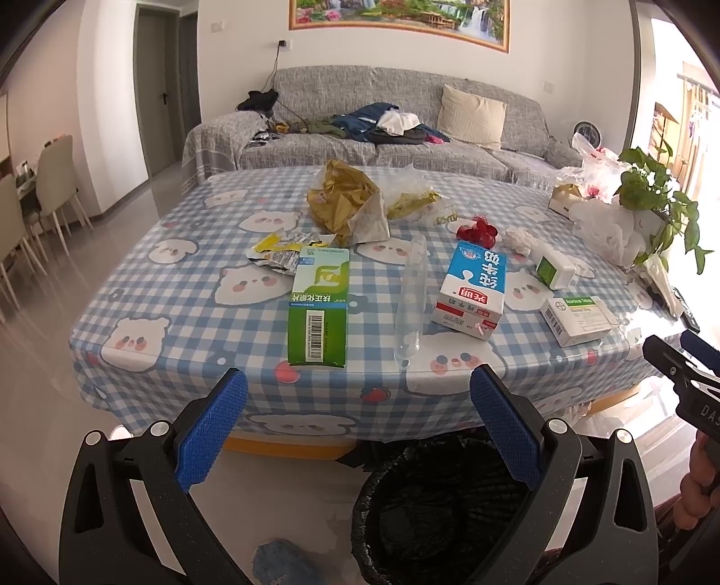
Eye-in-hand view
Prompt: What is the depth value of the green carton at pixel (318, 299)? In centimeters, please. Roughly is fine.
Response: Approx. 23cm.

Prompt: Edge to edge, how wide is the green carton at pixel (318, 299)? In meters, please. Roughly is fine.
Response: Approx. 0.05m.

